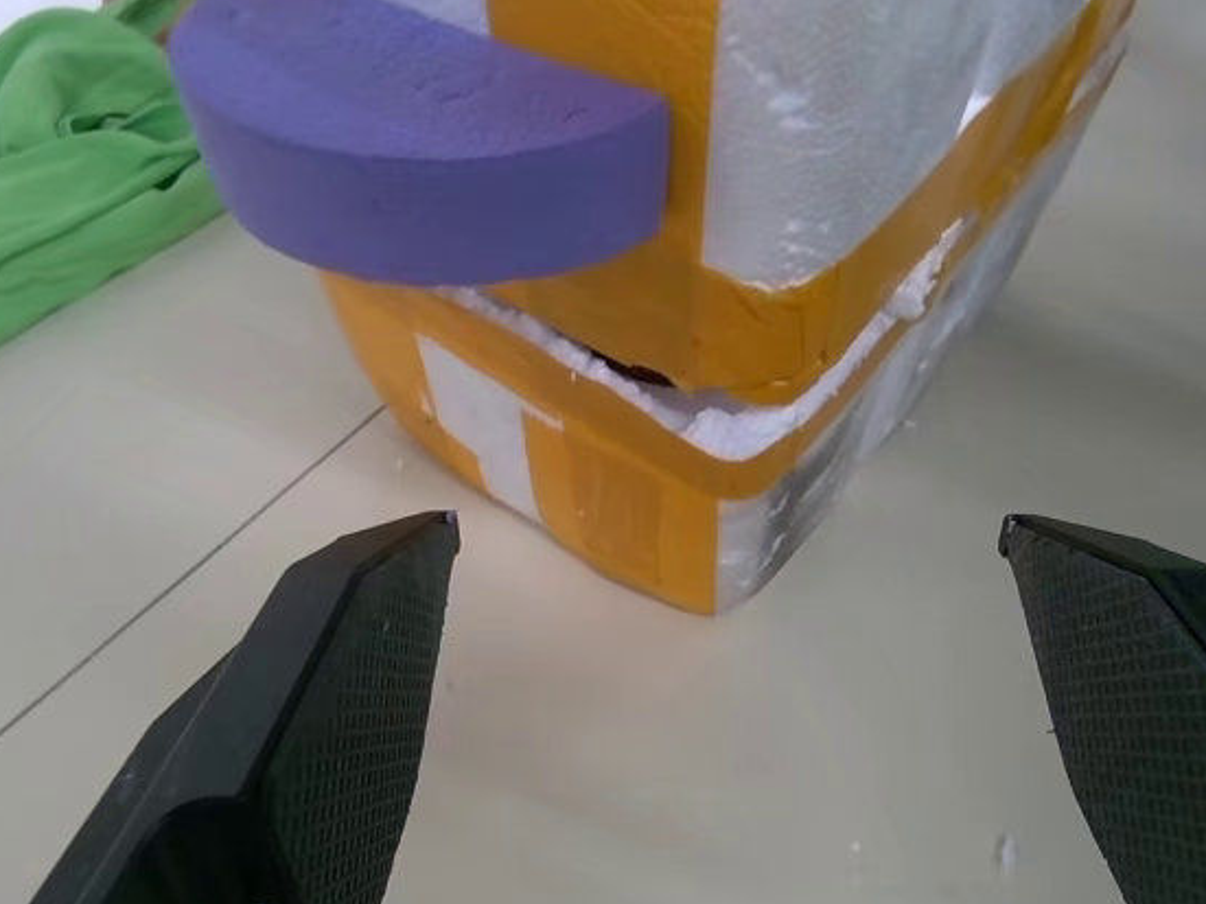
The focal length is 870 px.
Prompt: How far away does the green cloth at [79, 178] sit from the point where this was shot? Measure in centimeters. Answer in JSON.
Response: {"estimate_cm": 38.7}

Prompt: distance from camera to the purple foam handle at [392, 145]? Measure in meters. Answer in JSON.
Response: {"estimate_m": 0.124}

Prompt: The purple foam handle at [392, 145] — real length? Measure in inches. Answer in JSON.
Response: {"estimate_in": 3.2}

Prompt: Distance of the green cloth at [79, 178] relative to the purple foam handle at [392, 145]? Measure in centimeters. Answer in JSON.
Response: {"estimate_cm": 35.4}

